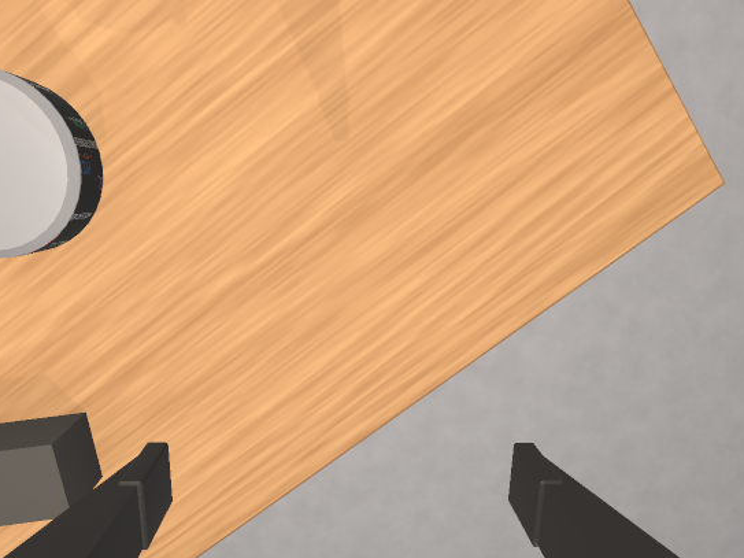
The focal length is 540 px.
How far should you strafe to line up with the block?
[a] 17.0 centimeters to the right
[b] 17.0 centimeters to the left
=> b
Across and up/down, how far is the spot at (0, 477) from where the TCP is pointing?
[a] 17.3 centimeters to the right, 6.4 centimeters up
[b] 17.3 centimeters to the left, 6.4 centimeters down
[c] 17.3 centimeters to the left, 6.4 centimeters up
[d] 17.3 centimeters to the right, 6.4 centimeters down
=> b
Should you shift left or right to be lined up with the can?
[a] left
[b] right
=> a
For alignment with the spot at (181, 48), what lateral step should the arm take?
[a] 7.7 centimeters to the left
[b] 7.7 centimeters to the right
=> a
How deep is the can relative to the fingertips, in the gripper's pointing direction?
[a] 18.6 centimeters
[b] 12.1 centimeters
=> b
From the hand camera, give the can's vertical offset from the gripper centerline.
[a] 8.9 centimeters up
[b] 8.9 centimeters down
=> a
you need to point at the block - up or down in your camera picture?
[a] up
[b] down
=> b
